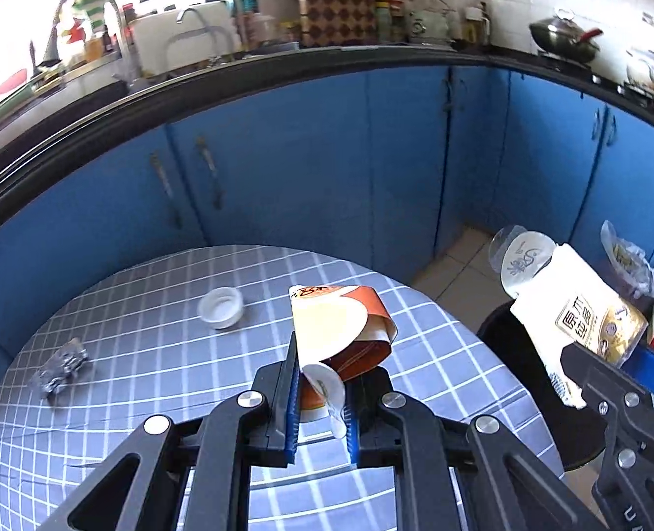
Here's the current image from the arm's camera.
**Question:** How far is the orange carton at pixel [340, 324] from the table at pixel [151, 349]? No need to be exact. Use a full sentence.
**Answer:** The real-world distance between the orange carton at pixel [340, 324] and the table at pixel [151, 349] is approximately 224 millimeters.

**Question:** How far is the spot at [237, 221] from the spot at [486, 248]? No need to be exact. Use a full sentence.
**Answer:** The real-world distance between the spot at [237, 221] and the spot at [486, 248] is approximately 1106 millimeters.

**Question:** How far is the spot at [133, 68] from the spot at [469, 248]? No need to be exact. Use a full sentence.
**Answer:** The real-world distance between the spot at [133, 68] and the spot at [469, 248] is approximately 1332 millimeters.

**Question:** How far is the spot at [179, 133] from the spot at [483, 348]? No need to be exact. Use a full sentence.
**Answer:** The real-world distance between the spot at [179, 133] and the spot at [483, 348] is approximately 399 millimeters.

